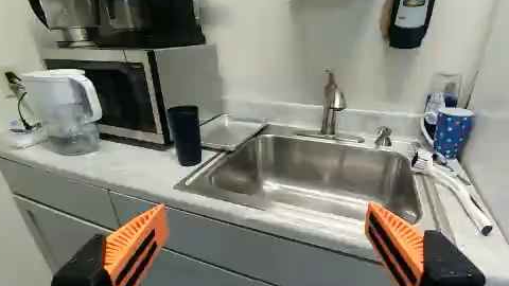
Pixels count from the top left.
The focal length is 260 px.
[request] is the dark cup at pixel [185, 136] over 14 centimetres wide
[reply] No.
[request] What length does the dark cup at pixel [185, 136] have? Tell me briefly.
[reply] It's 17.7 centimetres long.
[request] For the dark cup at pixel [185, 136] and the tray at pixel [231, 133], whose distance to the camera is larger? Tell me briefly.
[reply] The tray is deeper.
